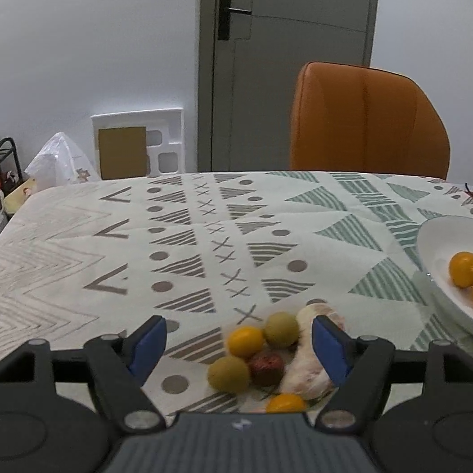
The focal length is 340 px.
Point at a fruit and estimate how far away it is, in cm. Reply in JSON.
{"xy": [465, 265], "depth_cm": 28.1}
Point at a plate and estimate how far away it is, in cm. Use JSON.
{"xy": [443, 237], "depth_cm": 33.2}
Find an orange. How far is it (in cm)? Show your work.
Location: (245, 340)
Opposite edges: (227, 348), (263, 336)
Span in the image = √((263 - 227)² + (348 - 336)²) = 38 px
True span ≈ 2.7 cm
Depth = focal length × true span / span in the image = 340 × 2.7 / 38 = 24.2 cm
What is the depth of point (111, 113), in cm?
146.6
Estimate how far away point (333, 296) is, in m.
0.287
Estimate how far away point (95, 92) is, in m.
1.396
